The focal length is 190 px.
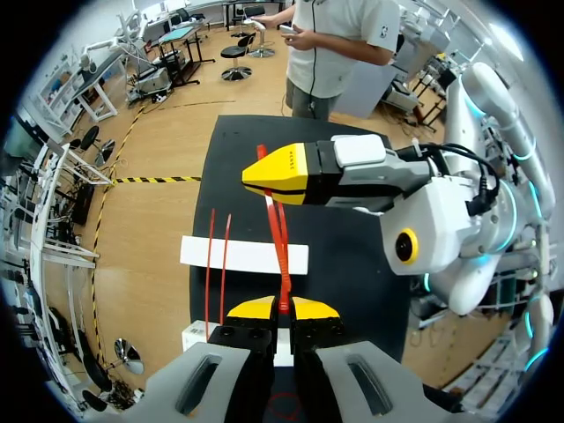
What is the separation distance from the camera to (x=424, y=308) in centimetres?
90.7

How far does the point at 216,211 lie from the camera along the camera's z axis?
501mm

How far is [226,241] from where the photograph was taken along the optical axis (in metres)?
0.38

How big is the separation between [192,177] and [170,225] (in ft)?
1.35

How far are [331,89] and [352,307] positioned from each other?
79.0 cm

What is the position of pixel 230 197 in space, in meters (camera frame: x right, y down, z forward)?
(-0.159, -0.057, 0.515)

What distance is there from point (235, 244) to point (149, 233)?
4.088ft

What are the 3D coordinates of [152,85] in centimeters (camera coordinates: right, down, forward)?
(-158.5, -156.1, 134.1)

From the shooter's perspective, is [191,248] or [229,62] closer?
[191,248]

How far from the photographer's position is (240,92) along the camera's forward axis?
5.300ft

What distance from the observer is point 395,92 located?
1.53 meters

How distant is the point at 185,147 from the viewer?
1.39 metres

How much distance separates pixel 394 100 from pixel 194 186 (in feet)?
7.82

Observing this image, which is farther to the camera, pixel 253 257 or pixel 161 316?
pixel 161 316

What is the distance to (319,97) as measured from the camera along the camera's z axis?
2.127 ft

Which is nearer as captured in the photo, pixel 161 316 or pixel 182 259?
pixel 182 259

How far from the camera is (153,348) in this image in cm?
93.2
